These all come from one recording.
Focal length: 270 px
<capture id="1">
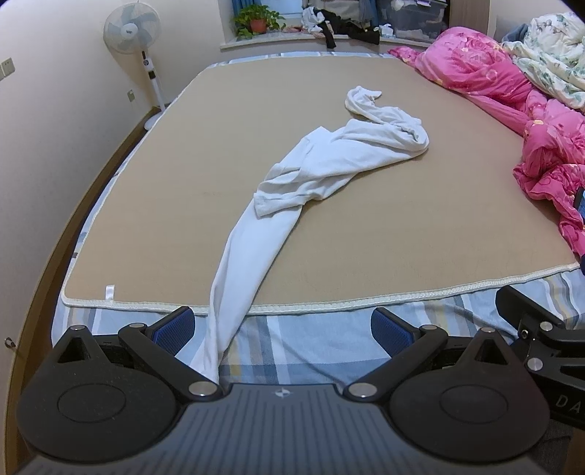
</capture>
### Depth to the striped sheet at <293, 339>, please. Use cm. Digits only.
36.1

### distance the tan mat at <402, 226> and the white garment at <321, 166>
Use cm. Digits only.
20.7

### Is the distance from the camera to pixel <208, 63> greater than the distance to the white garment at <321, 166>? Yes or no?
yes

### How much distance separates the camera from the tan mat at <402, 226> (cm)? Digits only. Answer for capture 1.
47.9

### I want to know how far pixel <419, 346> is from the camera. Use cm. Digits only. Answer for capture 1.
8.0

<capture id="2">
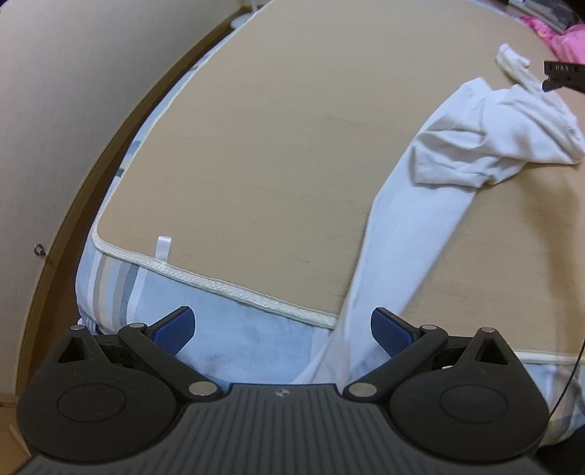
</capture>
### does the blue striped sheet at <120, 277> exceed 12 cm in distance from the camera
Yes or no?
yes

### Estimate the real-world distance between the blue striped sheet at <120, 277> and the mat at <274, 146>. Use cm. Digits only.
26.1

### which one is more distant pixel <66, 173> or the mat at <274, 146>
pixel <66, 173>

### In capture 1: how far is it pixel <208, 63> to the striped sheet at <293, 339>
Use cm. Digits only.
224.3

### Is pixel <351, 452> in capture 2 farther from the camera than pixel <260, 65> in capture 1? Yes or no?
no

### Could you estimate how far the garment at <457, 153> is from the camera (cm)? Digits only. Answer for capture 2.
29.4

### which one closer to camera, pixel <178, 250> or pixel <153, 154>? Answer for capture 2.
pixel <178, 250>

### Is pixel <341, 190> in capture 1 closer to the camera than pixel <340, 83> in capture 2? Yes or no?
no

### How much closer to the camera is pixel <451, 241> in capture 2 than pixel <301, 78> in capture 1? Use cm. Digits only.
74.6

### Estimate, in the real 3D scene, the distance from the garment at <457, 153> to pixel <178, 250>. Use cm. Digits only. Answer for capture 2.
37.8

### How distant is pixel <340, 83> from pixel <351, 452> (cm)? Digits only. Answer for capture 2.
46.6

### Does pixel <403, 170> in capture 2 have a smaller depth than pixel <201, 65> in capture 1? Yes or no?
yes

